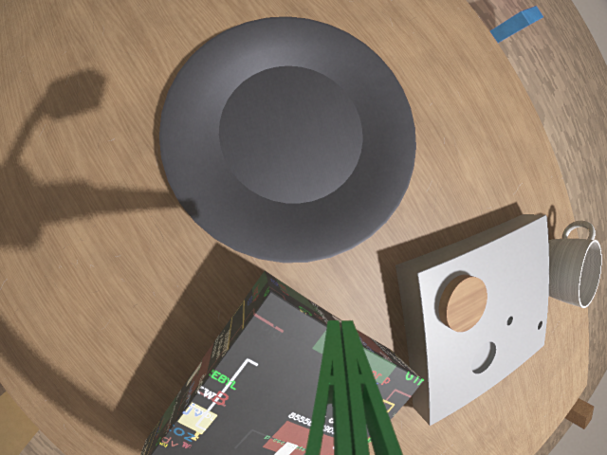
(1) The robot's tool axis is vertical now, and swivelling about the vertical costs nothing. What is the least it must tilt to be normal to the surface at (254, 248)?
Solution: 19 deg.
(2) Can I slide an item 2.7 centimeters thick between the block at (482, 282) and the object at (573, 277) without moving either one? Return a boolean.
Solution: False
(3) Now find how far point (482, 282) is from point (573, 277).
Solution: 17.0 centimeters.
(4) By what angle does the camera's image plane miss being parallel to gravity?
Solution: 79 deg.
